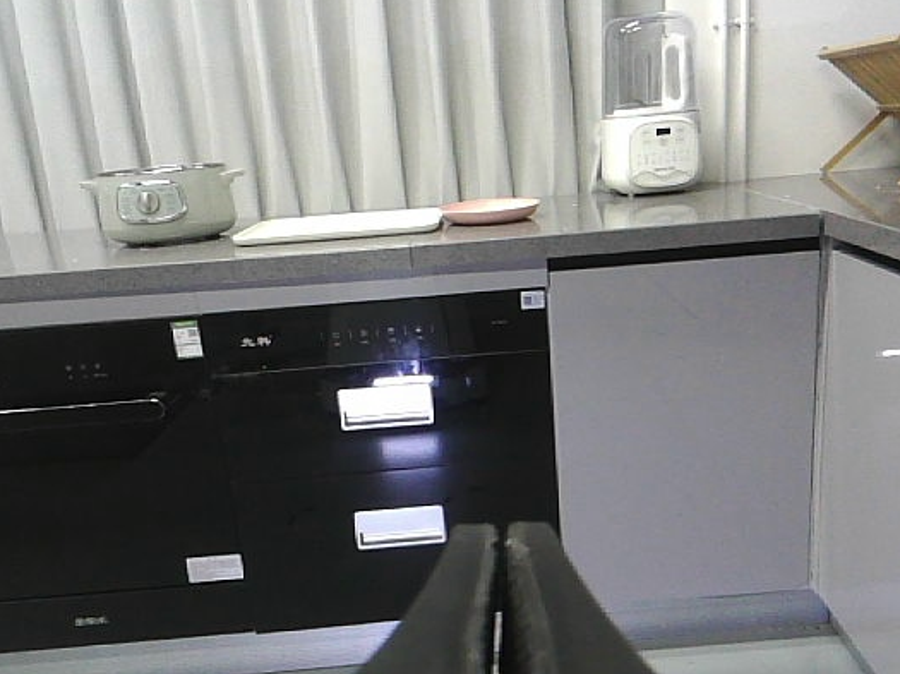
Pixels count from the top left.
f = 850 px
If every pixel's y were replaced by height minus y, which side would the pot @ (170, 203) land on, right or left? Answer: left
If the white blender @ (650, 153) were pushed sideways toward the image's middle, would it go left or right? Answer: left
